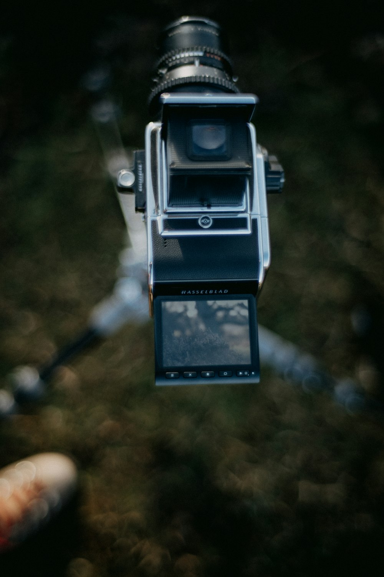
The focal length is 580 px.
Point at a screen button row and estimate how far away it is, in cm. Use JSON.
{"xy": [207, 374], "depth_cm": 42.3}
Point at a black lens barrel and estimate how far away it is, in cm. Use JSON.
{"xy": [191, 60], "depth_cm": 44.3}
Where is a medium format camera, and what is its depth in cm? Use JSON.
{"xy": [201, 212], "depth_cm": 41.0}
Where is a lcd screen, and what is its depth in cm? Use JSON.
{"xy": [206, 332], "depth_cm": 42.9}
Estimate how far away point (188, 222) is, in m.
0.411
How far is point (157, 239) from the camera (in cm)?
40.9
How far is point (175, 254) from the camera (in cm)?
40.8
